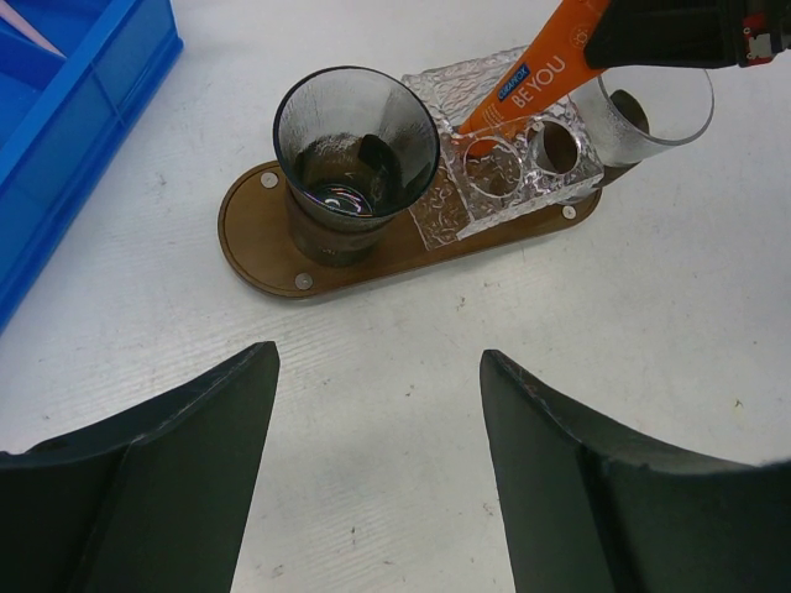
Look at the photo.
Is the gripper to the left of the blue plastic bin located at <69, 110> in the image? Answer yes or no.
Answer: no
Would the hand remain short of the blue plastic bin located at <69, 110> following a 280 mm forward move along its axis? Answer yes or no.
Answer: no
